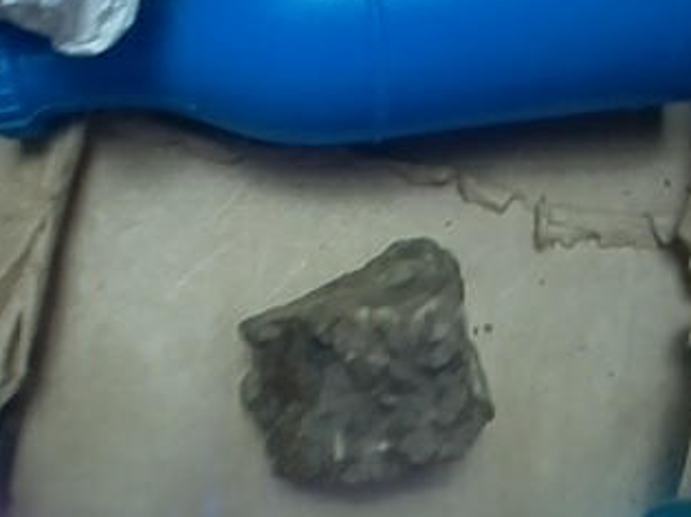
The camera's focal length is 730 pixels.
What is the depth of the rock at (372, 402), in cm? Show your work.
Real size ≈ 2.8 cm
Endpoints: (334, 283), (396, 475)
Apparent size = √((396 − 334)² + (475 − 283)²) = 202 px
Distance = focal length × real size ÷ apparent size = 730 × 2.8 ÷ 202 = 10.1 cm
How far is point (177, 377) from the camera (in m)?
0.117
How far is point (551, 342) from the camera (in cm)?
12.2
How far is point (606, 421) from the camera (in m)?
0.121
